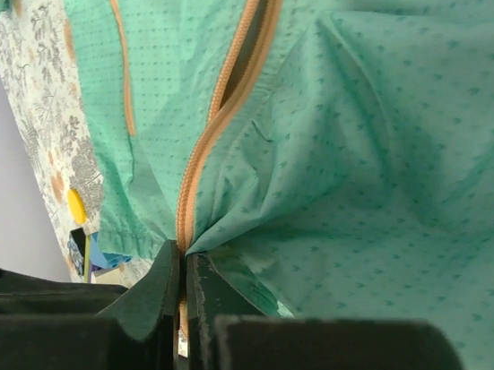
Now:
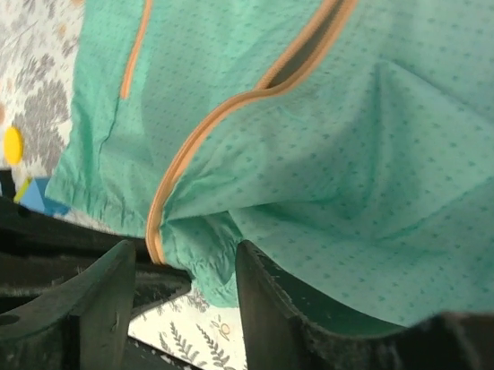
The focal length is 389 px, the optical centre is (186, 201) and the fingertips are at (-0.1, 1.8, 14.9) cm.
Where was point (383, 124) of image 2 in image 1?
[368, 82]
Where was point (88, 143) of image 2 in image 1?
[120, 188]
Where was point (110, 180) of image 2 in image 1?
[147, 219]
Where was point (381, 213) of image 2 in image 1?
[415, 188]
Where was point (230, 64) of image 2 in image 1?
[187, 69]
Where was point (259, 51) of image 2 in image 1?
[208, 44]
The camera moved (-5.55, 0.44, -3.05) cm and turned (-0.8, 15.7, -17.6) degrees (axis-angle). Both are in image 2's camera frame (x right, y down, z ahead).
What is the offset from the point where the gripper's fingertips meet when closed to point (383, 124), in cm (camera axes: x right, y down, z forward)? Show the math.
In image 1: (368, 82)
Lens distortion: small
With the camera's turn undone = (368, 82) rotated by (0.8, -15.7, 17.6) degrees = (277, 127)
Parallax in x = 277 - 383 = -106 px
Pixels from centre = 277 - 186 = 91 px
Depth = (focal length * move right - pixels from centre * move ahead) / parallax = (389 * (-5.55) - 91 * (-3.05)) / (-106) = (-2158.95 - (-277.55)) / (-106) = -1881.4 / (-106) = 17.7 cm
Right of the camera = (x - centre x) * depth / focal length = (383 - 186) * 17.7 / 389 = 9.0 cm
Down from the camera = (y - centre y) * depth / focal length = (124 - 201) * 17.7 / 389 = -3.5 cm
Offset = (right, down, depth) - fingertips = (9.0, -3.5, 17.7) - (-0.1, 1.8, 14.9) = (9.1, -5.3, 2.8) cm
Would the fingertips close on that exact spot? no
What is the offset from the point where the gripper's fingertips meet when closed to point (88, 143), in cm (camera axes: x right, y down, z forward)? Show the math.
In image 1: (120, 188)
Lens distortion: small
With the camera's turn undone = (120, 188) rotated by (0.8, -15.7, 17.6) degrees = (12, 143)
Parallax in x = 12 - 88 = -76 px
Pixels from centre = 12 - 186 = -174 px
Depth = (focal length * move right - pixels from centre * move ahead) / parallax = (389 * (-5.55) - (-174) * (-3.05)) / (-76) = (-2158.95 - 530.7) / (-76) = -2689.65 / (-76) = 35.4 cm
Right of the camera = (x - centre x) * depth / focal length = (88 - 186) * 35.4 / 389 = -8.9 cm
Down from the camera = (y - centre y) * depth / focal length = (143 - 201) * 35.4 / 389 = -5.3 cm
Offset = (right, down, depth) - fingertips = (-8.9, -5.3, 35.4) - (-0.1, 1.8, 14.9) = (-8.8, -7.1, 20.5) cm
Would the fingertips close on that exact spot? no
